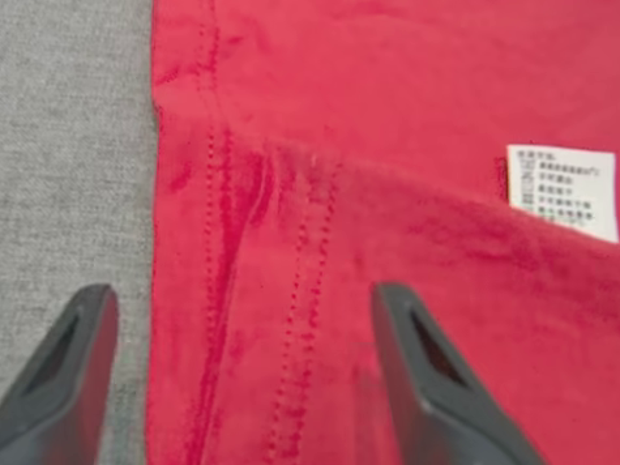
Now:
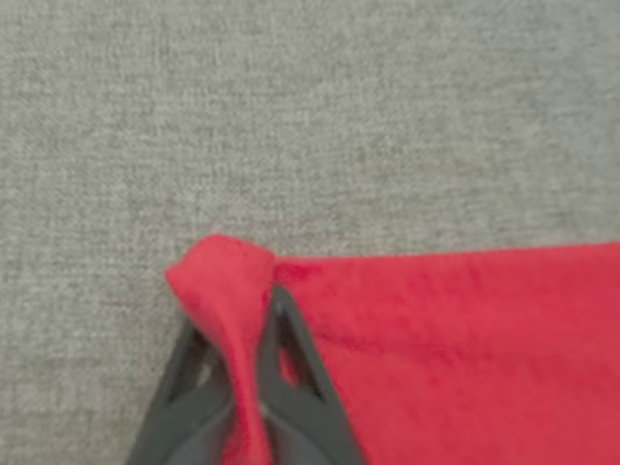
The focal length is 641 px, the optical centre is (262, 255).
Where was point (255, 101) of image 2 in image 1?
out of view
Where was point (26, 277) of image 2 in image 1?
out of view
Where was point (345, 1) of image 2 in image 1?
out of view
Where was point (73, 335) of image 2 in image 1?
out of view
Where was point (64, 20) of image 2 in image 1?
out of view
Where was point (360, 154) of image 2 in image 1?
out of view
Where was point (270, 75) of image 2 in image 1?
out of view
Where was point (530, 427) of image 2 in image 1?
out of view
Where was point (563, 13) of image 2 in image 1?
out of view
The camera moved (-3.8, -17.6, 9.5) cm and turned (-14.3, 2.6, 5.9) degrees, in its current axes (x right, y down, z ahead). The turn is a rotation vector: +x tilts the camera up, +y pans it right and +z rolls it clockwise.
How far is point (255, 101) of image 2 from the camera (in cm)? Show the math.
Match in image 1: out of view, so can't triangulate
Depth ~ 11.7 cm
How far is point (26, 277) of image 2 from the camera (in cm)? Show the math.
Match in image 1: out of view, so can't triangulate
Depth ~ 9.9 cm
